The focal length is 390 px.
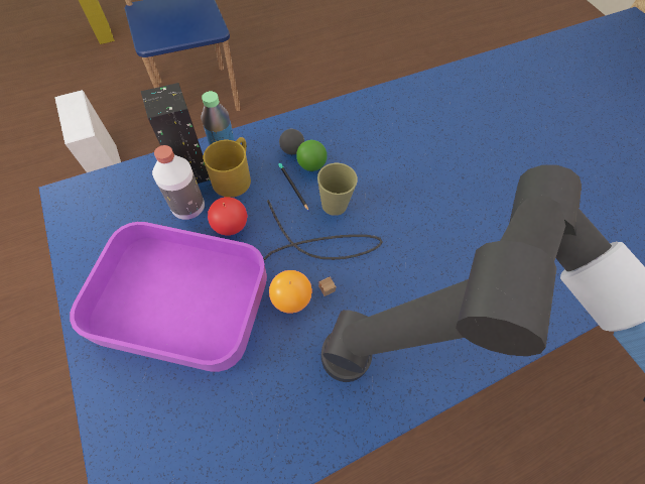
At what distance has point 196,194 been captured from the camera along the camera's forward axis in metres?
0.765

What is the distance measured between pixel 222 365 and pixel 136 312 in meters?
0.199

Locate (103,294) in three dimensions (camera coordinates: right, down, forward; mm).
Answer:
(-399, 96, 715)

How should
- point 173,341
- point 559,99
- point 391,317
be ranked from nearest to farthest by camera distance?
point 391,317, point 173,341, point 559,99

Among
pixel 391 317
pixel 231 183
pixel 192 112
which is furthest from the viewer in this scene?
pixel 192 112

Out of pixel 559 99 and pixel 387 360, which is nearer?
pixel 387 360

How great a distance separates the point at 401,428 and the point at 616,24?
4.444 ft

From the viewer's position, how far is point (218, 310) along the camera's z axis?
0.709 meters

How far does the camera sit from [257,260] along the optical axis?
742 mm

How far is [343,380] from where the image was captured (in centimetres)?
64.6

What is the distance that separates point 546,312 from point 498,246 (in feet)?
0.197

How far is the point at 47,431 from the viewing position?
4.725 ft

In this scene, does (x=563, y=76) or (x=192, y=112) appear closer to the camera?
(x=563, y=76)

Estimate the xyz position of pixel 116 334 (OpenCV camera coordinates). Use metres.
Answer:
(-0.358, 0.160, 0.681)

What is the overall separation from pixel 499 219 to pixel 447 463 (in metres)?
1.055

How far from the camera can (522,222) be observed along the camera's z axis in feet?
1.230

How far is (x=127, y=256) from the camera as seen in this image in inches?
29.67

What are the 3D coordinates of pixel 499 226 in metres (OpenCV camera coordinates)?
(0.371, -0.033, 0.824)

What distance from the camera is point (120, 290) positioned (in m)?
0.720

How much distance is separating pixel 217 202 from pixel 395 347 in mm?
455

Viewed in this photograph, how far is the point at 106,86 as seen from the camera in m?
2.327

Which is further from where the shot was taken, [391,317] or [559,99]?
[559,99]

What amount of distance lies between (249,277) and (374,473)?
1.070 meters
